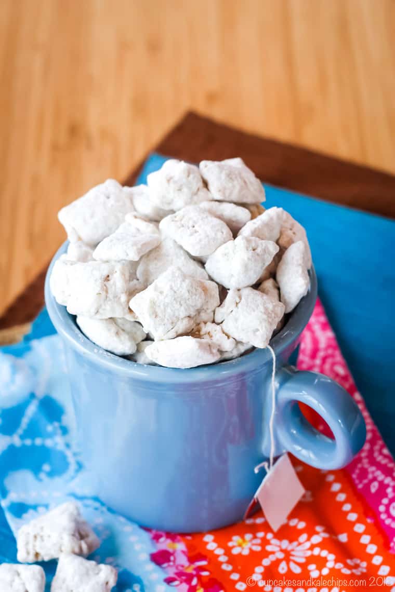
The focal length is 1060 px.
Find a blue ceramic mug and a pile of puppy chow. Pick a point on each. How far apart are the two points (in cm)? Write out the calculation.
Blue ceramic mug: at (196, 426), depth ~ 33.4 cm
Pile of puppy chow: at (182, 265), depth ~ 33.0 cm
Gap across the image ~ 5.1 cm
Depth gap = 33.4 - 33.0 = 0.4 cm
Straight-line distance = sqrt(gap across the image**2 + depth gap**2) = sqrt(5.1**2 + 0.4**2) = 5.1 cm
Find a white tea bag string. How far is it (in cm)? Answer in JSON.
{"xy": [271, 419], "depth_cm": 34.3}
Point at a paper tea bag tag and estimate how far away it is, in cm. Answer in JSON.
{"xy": [277, 493], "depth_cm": 36.8}
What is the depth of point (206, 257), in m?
0.333
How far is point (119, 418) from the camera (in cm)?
34.1
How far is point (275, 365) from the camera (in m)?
0.330
